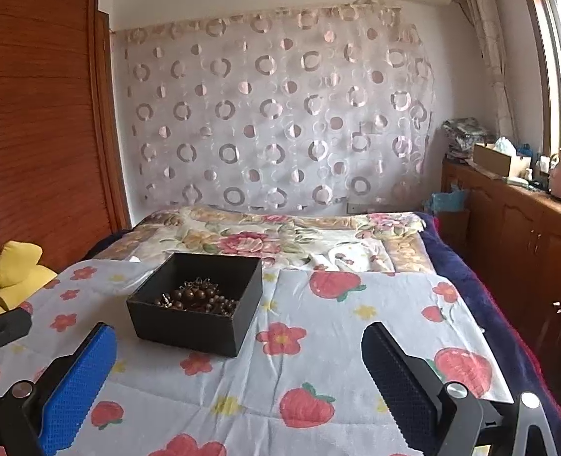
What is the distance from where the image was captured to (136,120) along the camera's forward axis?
81.21 inches

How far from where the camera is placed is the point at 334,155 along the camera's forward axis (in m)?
2.084

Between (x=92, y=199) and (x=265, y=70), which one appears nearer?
(x=92, y=199)

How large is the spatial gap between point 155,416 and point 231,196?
2080mm

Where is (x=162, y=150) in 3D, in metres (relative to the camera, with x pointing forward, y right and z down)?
(2.143, -0.891, -0.606)

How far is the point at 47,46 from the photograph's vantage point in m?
0.757

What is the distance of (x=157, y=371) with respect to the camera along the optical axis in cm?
27.0

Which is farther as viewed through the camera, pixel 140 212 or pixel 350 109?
pixel 140 212

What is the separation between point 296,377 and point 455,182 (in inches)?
79.69

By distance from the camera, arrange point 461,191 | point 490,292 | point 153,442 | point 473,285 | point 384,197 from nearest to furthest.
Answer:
point 153,442 < point 473,285 < point 490,292 < point 461,191 < point 384,197

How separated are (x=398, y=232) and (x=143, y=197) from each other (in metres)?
1.937

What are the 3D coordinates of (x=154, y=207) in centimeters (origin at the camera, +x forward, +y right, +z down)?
(230.0, -101.5, -17.1)

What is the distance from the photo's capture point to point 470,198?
5.386 ft

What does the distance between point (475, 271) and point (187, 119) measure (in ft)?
7.166

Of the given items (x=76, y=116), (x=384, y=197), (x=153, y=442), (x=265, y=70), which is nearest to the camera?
(x=153, y=442)

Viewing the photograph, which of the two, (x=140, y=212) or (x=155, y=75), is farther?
(x=140, y=212)

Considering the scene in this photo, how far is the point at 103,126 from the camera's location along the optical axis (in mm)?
1188

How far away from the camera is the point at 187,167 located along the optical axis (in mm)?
2183

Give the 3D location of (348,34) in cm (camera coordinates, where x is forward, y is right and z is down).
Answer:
(176.4, 51.8, -133.5)

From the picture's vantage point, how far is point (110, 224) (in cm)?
130.9

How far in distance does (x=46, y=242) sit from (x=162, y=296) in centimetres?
87.2

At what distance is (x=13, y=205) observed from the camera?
27.77 inches

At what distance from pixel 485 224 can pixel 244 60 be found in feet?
6.135
